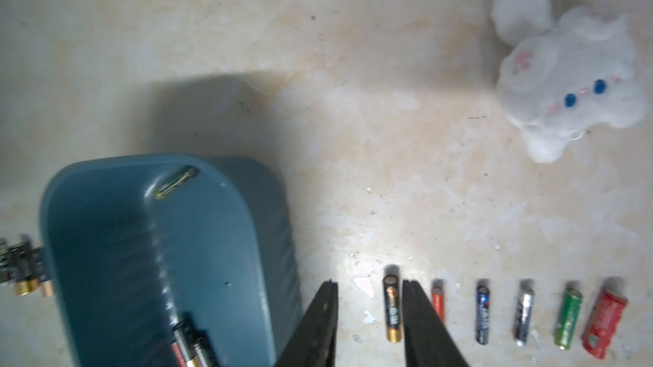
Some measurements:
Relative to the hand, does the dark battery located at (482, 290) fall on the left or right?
right
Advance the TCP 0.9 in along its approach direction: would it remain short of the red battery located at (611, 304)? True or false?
True.
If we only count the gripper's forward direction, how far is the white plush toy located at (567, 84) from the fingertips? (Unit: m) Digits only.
0.079
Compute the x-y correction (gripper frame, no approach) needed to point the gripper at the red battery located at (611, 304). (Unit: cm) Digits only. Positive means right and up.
(17.8, -8.0)
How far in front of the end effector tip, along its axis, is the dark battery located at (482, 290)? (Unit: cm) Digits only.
6.8
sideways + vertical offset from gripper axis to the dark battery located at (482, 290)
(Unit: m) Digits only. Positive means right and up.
(0.092, -0.086)
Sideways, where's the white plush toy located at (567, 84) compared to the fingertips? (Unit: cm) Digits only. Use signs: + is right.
11.2
